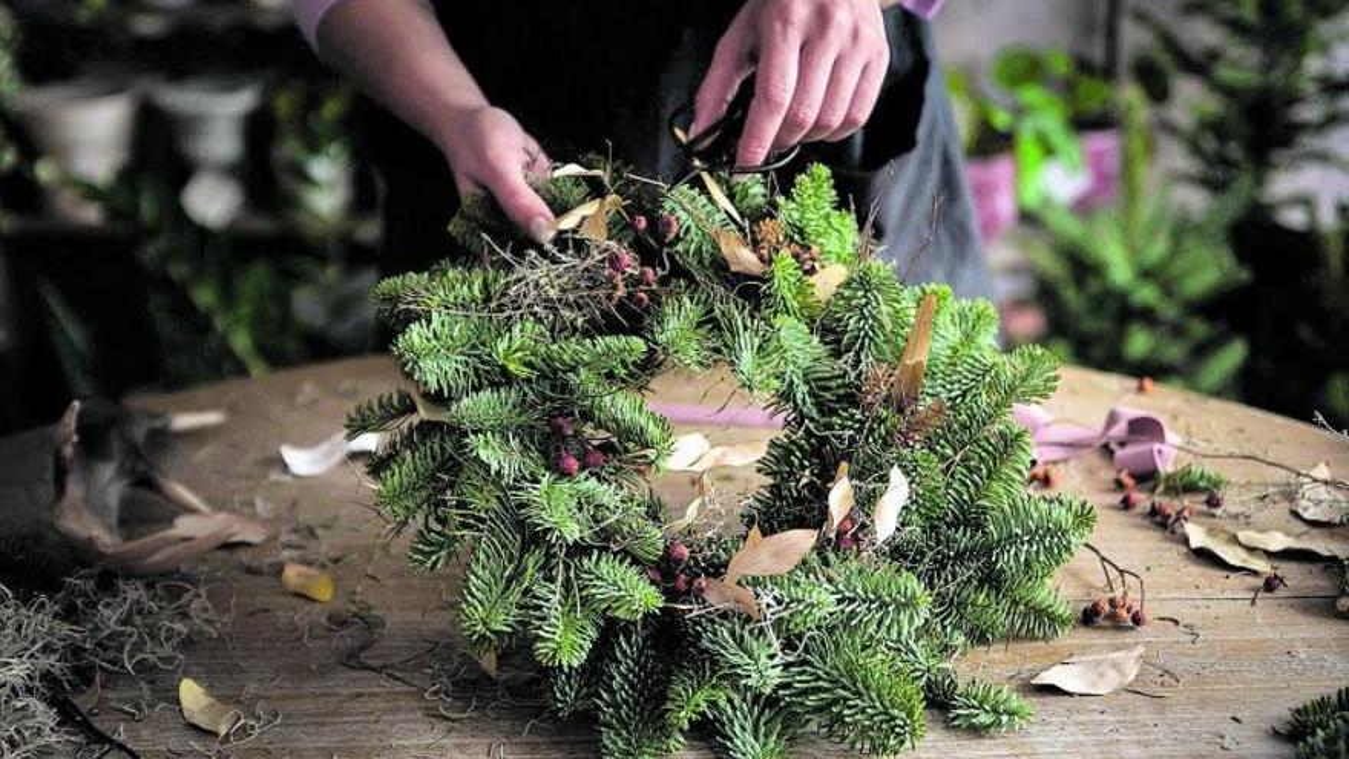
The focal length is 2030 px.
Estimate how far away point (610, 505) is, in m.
1.237
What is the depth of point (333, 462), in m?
1.531
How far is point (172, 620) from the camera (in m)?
1.327
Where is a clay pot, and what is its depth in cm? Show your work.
Position in the image: (210, 141)
Endpoints: (207, 77), (215, 227)
Size in the image = √((215 − 207)² + (227 − 77)²) = 150 px
Real size ≈ 19.0 cm
Distance = focal length × real size ÷ size in the image = 2030 × 19.0 ÷ 150 = 257.1 cm
